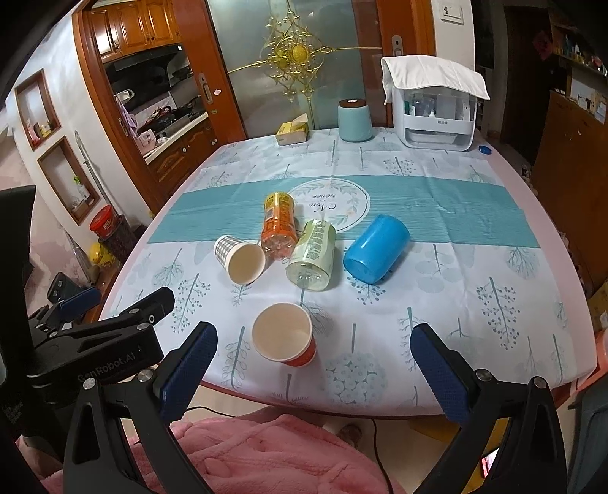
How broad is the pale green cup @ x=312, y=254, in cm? Approximately 6.9 centimeters.
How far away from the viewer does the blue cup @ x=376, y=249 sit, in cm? Approximately 36.6 centimeters.
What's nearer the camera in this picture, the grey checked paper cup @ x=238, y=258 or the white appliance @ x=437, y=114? The grey checked paper cup.
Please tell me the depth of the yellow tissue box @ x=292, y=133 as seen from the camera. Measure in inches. Approximately 31.5 inches.
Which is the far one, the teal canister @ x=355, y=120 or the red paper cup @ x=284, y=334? The teal canister.
